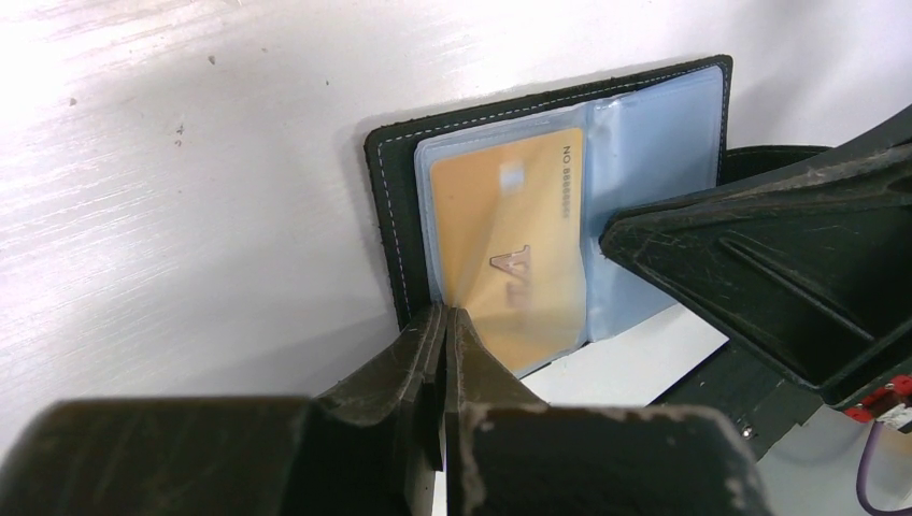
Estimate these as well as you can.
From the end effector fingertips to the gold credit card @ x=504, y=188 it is 4.4 cm.
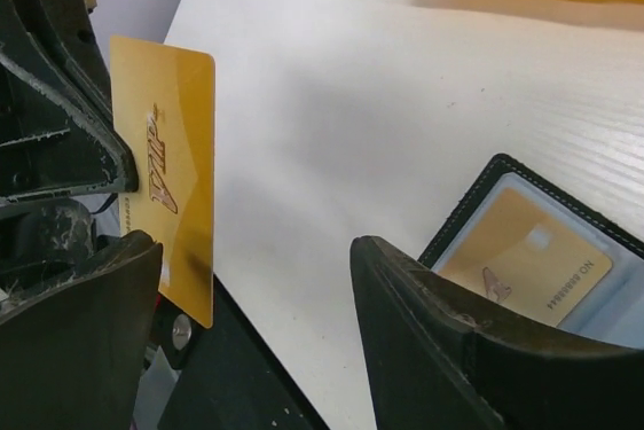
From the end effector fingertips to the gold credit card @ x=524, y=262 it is 13.5 cm.
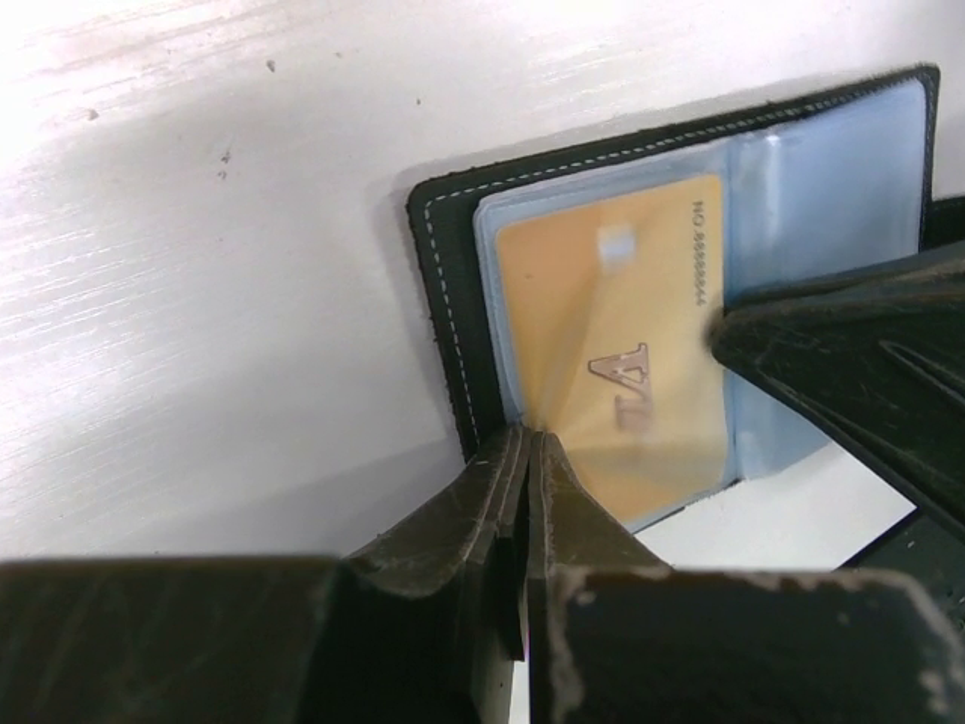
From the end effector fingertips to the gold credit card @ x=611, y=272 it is 4.2 cm.
